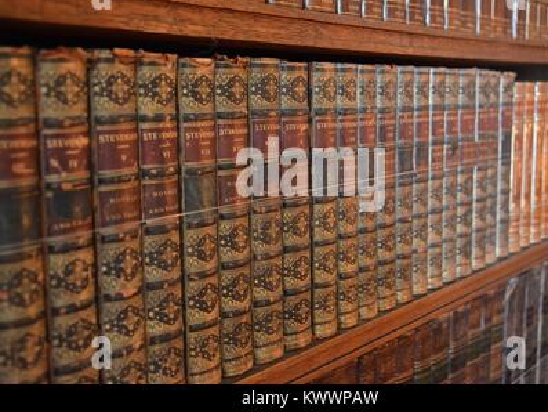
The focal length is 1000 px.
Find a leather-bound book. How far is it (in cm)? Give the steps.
Position in the image: (119, 213)
Edge pixels: (108, 50), (124, 382)
Apparent span = √((124 − 108)² + (382 − 50)²) = 332 px
Physical span ≈ 21.0 cm
Depth = focal length × physical span ÷ apparent span = 1000 × 21.0 ÷ 332 = 63.3 cm
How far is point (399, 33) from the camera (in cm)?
82.4
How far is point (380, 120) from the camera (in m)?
0.814
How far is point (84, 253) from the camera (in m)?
0.621
